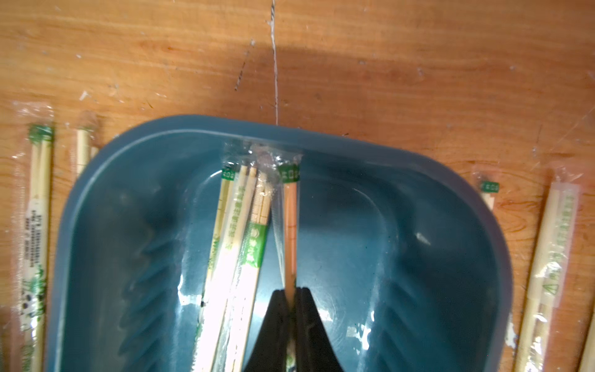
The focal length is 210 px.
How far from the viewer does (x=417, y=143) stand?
13.6 cm

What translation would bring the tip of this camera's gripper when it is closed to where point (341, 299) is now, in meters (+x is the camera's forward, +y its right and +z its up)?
(0.046, 0.033, -0.024)

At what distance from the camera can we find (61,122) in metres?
0.14

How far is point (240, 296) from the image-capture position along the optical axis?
137mm

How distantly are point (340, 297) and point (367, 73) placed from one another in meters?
0.14

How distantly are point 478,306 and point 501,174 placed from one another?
0.10m

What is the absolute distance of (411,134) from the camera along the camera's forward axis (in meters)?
0.14

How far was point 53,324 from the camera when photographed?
7.7 cm

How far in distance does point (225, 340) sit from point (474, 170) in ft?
0.65

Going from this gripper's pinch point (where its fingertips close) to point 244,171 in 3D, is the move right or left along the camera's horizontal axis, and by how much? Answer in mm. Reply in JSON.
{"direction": "left", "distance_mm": 29}

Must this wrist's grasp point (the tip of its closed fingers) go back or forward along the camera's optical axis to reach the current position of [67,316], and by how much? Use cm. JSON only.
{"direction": "back", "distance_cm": 1.7}

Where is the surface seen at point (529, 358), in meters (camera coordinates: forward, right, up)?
(0.144, 0.165, -0.114)

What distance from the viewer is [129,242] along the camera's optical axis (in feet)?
0.33

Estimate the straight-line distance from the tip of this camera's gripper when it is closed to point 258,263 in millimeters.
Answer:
44

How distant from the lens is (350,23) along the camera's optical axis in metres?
0.13

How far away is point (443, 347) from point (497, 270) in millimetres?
47

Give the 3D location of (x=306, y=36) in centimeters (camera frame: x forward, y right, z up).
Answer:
(13.2, 0.9, 8.5)

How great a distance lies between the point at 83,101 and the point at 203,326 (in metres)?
0.16

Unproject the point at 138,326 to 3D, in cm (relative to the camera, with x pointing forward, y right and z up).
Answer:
(11.9, -8.7, -7.8)

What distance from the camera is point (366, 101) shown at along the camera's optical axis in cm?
13.4

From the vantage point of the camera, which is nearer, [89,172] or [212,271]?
[89,172]

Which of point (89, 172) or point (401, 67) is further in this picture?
point (401, 67)

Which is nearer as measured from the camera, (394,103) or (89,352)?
(89,352)

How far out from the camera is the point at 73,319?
8.1 cm

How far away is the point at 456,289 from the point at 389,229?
4.7 cm
